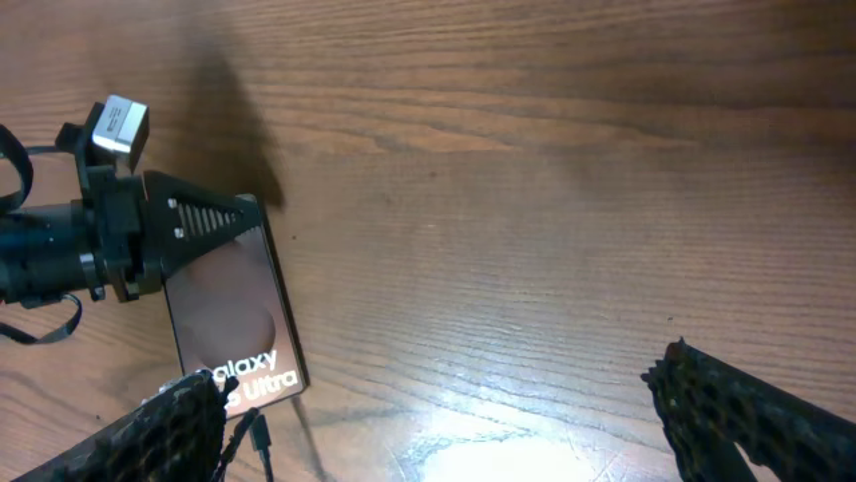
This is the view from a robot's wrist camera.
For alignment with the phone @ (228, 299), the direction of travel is left.
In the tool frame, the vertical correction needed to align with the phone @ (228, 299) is 10.7 centimetres down.
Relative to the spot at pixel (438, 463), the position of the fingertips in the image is higher.
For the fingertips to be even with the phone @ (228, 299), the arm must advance 20.7 centimetres.
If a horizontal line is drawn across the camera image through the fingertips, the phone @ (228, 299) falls above it.
